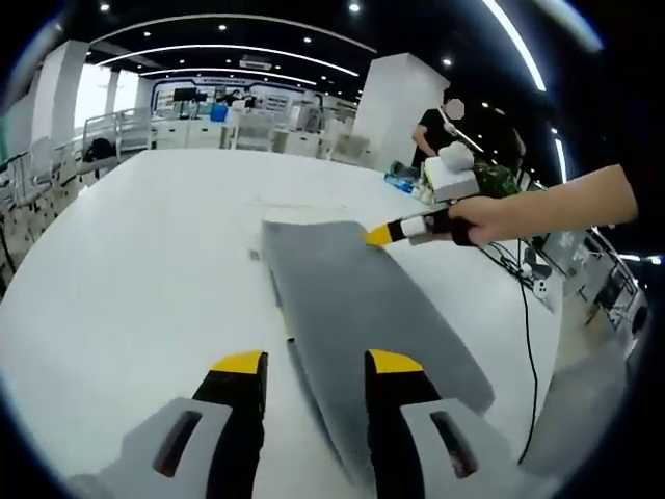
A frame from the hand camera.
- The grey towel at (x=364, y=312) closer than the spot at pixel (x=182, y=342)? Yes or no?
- no
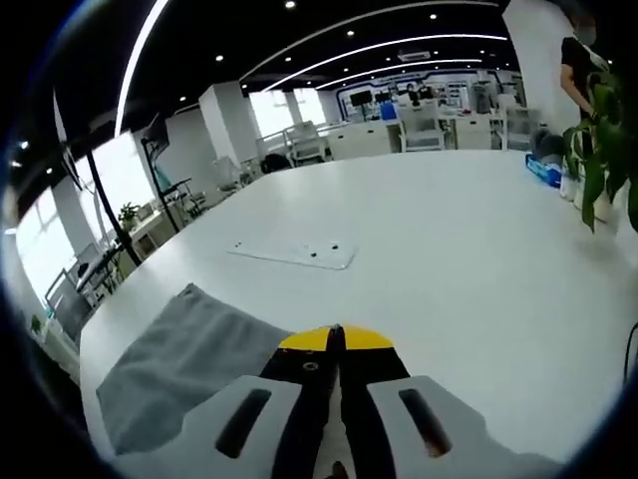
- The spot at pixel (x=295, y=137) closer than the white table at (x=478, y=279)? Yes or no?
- no
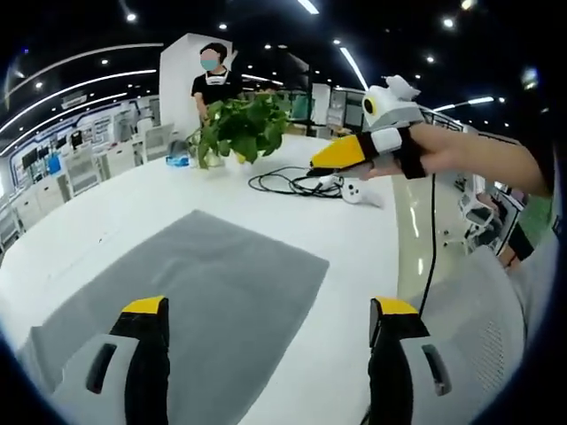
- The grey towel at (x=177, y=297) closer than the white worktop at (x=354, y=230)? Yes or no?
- yes
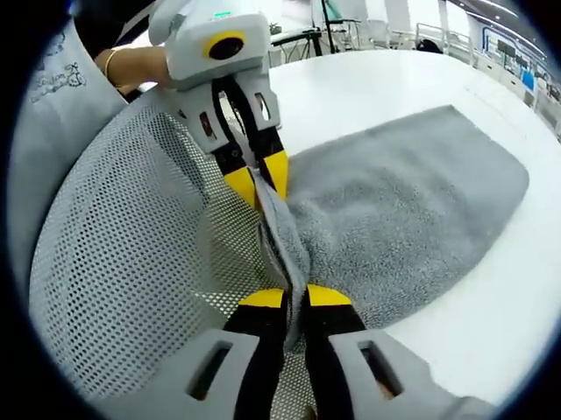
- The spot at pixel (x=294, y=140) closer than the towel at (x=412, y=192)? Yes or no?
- no
